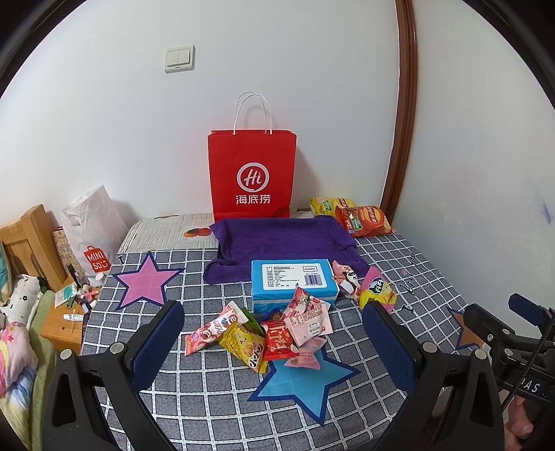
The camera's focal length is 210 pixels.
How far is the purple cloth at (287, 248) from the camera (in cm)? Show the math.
Physical size ≈ 34.0 cm
Edges: (219, 251), (357, 245)
Size in the image = √((357 − 219)² + (251 − 245)²) = 138 px
Depth = focal length × physical size ÷ size in the image = 210 × 34.0 ÷ 138 = 51.7 cm
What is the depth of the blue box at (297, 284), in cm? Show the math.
Physical size ≈ 15.4 cm
Edges: (252, 286), (337, 284)
Size in the image = √((337 − 252)² + (286 − 284)²) = 85 px
Depth = focal length × physical size ÷ size in the image = 210 × 15.4 ÷ 85 = 38.0 cm
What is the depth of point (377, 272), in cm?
40.3
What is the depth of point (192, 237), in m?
0.571
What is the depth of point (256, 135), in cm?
47.9
